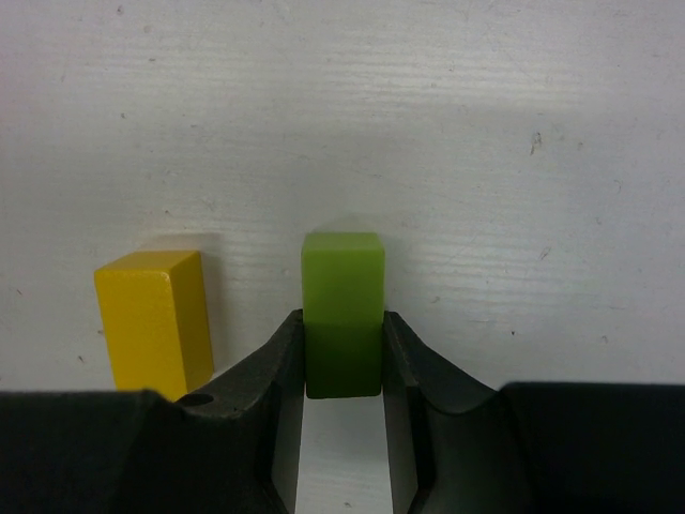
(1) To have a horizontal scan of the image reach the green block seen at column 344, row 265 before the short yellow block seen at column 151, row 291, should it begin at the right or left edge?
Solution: Right.
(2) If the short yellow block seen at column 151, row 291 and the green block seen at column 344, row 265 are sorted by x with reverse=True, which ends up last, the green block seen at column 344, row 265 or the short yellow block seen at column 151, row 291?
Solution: The short yellow block.
